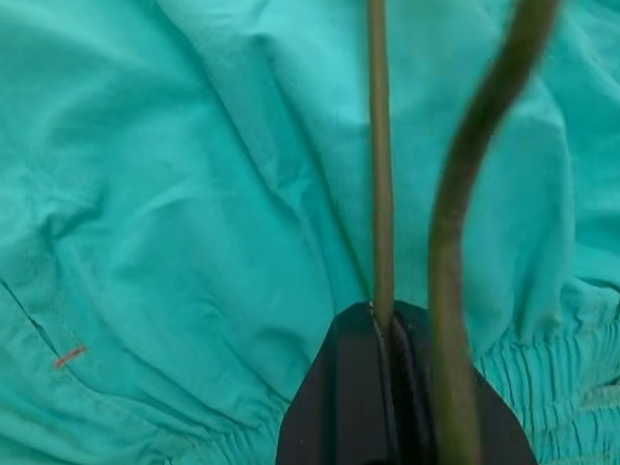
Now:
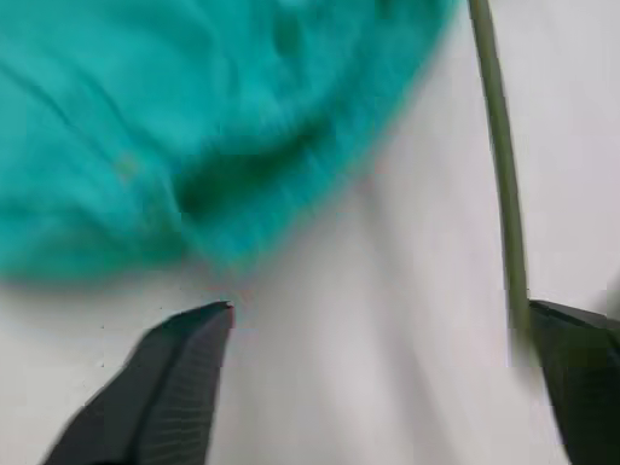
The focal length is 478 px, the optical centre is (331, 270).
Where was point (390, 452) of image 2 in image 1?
out of view
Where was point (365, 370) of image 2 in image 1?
out of view
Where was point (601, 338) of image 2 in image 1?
on the gripper
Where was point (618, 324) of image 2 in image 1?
on the gripper
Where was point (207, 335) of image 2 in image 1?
on the gripper
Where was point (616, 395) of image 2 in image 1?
on the gripper
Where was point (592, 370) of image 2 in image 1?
on the gripper
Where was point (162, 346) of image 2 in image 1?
on the gripper
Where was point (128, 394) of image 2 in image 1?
on the gripper
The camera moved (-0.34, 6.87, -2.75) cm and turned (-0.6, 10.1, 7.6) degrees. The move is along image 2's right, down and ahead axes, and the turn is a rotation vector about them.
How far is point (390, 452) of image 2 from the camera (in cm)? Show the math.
Match in image 1: out of view, so can't triangulate
Depth by eye ≈ 17.0 cm
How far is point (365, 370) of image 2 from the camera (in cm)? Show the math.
Match in image 1: out of view, so can't triangulate
Depth by eye ≈ 17.2 cm
